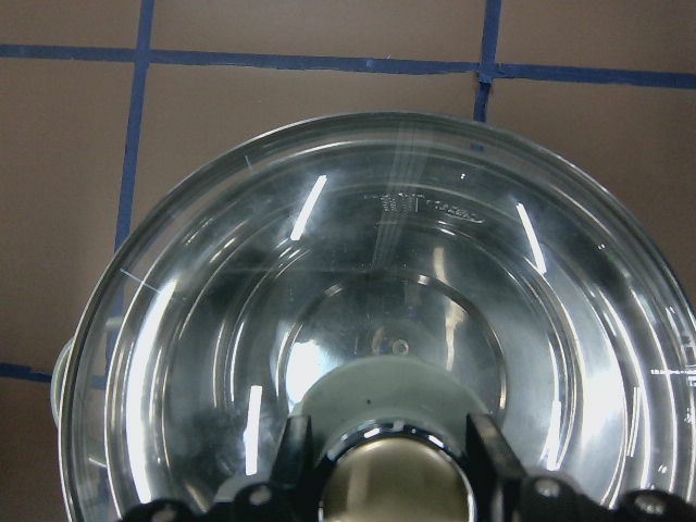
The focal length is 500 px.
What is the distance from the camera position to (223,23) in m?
0.356

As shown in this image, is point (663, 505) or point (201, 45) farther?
point (201, 45)

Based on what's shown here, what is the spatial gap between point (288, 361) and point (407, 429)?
15.8 centimetres

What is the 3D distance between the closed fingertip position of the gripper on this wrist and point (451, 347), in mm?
135

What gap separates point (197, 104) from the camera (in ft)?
1.171

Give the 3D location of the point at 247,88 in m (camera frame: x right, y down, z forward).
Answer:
(-0.075, -0.119, 0.353)

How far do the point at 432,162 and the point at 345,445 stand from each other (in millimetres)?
129

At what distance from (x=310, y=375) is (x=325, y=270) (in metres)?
0.062

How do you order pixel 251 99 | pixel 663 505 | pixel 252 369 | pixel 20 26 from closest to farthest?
1. pixel 663 505
2. pixel 252 369
3. pixel 251 99
4. pixel 20 26

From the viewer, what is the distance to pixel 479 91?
1.095 ft

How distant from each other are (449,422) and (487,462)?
1.00 inches

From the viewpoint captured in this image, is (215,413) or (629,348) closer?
(629,348)

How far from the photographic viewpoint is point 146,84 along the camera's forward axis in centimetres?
36.2

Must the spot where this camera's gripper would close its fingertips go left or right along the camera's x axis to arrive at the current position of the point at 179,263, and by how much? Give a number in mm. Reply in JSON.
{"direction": "left", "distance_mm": 86}

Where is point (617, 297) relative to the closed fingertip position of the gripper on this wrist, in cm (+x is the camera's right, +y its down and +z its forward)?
(9.7, -4.4, 4.8)

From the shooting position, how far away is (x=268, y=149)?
20.6cm

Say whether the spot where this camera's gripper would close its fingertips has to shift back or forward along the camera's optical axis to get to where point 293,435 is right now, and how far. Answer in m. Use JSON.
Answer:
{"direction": "back", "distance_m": 0.018}

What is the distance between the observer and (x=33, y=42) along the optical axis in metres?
0.374

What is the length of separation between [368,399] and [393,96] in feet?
0.787

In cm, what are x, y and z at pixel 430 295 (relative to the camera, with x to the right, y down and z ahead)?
(4.3, 2.1, 28.7)

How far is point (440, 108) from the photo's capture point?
0.336 m

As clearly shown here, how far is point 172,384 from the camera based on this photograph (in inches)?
9.11

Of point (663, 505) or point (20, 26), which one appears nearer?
point (663, 505)

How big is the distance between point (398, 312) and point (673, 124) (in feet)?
0.702

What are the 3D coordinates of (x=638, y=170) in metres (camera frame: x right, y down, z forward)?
(0.181, -0.056, 0.320)

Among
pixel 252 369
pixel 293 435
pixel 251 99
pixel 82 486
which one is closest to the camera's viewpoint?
pixel 293 435

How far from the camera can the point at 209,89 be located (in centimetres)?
35.6
